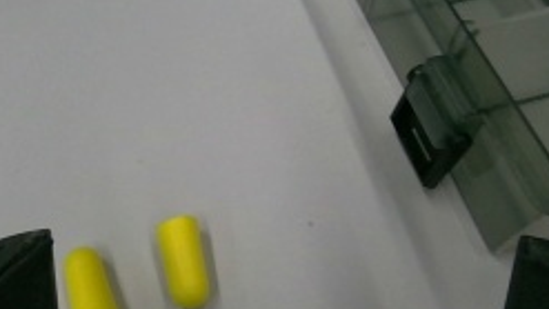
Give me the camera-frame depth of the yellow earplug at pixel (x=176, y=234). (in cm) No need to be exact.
13
